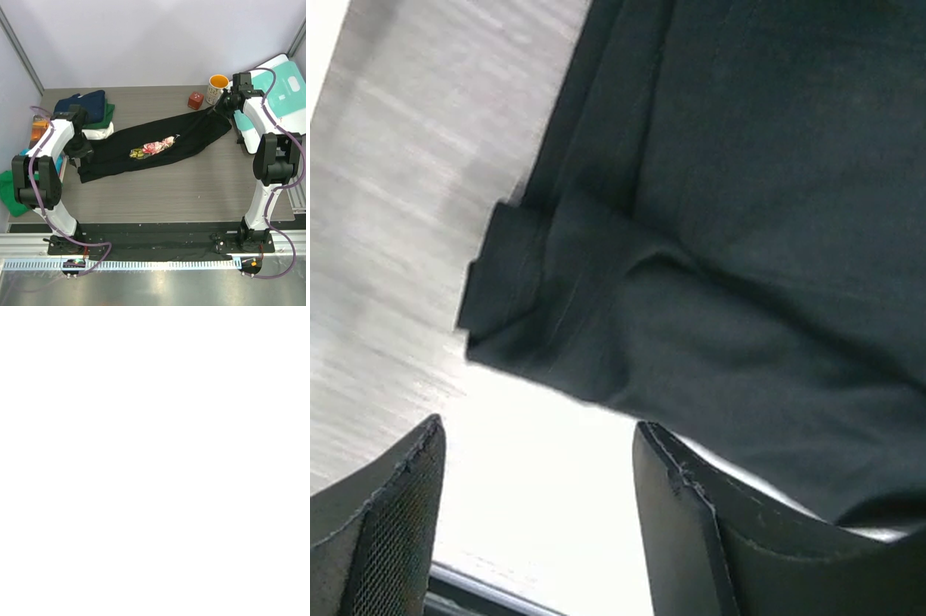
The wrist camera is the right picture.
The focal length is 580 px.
Measure the gap from the fingertips to the black hem at (x=570, y=295). No need to be exact.
56 millimeters

